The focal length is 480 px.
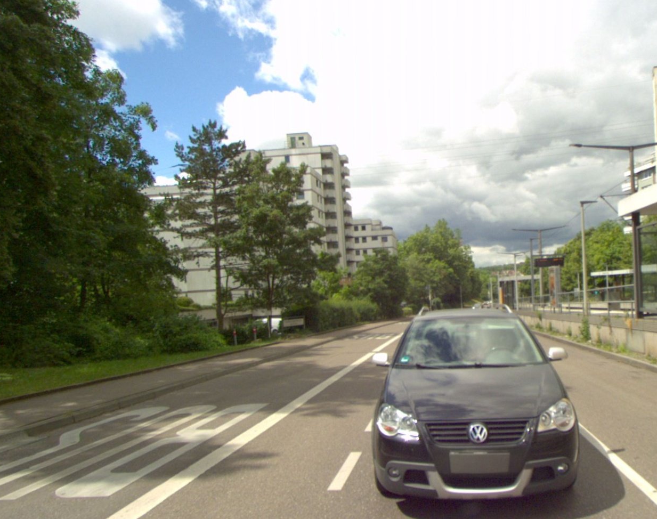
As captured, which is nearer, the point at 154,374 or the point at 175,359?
the point at 154,374

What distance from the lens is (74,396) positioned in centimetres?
1069

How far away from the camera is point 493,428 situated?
3147 mm

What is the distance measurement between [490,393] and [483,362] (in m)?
1.13

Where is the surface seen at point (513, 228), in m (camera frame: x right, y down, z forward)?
(21.26, -3.58, 52.71)

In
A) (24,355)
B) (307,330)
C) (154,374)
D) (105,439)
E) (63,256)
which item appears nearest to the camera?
(105,439)

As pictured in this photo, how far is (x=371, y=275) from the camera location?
166ft

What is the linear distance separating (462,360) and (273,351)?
46.5ft

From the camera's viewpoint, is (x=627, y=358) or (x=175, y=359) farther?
(x=175, y=359)

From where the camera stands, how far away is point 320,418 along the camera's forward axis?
749 cm

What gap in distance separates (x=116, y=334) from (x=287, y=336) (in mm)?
8740

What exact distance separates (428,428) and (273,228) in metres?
22.2

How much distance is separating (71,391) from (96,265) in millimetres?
10574

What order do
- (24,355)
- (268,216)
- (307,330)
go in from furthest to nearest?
(307,330), (268,216), (24,355)

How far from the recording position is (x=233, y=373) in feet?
43.5

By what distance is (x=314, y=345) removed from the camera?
69.4ft

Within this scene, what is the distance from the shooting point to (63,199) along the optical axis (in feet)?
54.6

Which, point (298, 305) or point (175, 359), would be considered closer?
point (175, 359)

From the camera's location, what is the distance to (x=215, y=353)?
18.8 metres

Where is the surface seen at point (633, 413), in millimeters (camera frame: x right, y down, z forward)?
(4327, 2169, 5953)

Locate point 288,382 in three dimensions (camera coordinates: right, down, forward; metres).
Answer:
(-0.81, 2.86, 11.40)

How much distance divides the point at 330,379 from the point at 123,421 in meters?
4.38

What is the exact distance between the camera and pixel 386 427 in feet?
11.4
